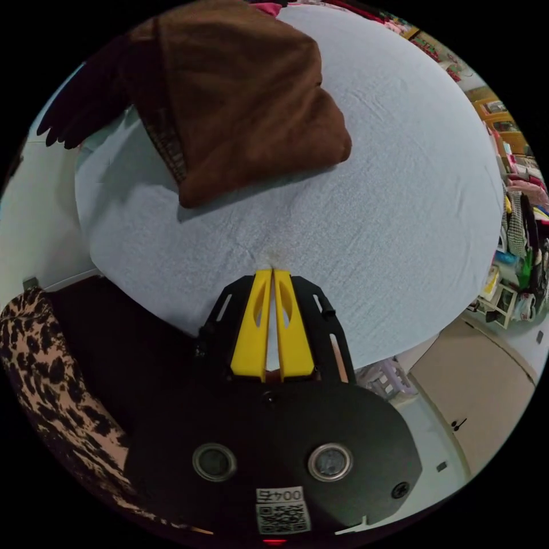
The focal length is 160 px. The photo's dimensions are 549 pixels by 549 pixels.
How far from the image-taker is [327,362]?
61mm

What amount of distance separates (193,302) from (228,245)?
0.247ft

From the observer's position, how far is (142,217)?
0.429ft

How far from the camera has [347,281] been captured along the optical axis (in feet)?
0.50

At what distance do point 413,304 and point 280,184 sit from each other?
0.21m

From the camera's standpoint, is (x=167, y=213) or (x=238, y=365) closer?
(x=238, y=365)

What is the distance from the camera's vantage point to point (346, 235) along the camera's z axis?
13.7 centimetres

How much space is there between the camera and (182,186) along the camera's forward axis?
111 mm

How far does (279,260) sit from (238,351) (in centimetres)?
9.5

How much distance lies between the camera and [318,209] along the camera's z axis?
0.13 m

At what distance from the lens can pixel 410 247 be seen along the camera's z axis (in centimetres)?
13.9

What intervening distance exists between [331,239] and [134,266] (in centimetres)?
22.3

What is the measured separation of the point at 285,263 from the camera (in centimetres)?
14.6

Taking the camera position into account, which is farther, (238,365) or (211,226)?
(211,226)

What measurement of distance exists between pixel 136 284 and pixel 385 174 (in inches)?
12.09

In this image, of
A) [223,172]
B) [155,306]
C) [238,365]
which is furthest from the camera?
[155,306]

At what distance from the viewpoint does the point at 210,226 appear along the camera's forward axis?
0.445 ft

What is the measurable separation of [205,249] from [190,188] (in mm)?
57

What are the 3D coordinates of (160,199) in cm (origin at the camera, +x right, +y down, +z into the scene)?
(-11.6, -8.0, 12.6)

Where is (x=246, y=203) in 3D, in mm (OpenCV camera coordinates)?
(-25, -66, 129)

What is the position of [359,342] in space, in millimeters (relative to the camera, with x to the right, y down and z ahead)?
(107, 81, 177)

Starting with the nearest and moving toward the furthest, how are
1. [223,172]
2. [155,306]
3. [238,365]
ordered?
[238,365]
[223,172]
[155,306]

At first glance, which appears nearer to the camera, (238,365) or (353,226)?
(238,365)
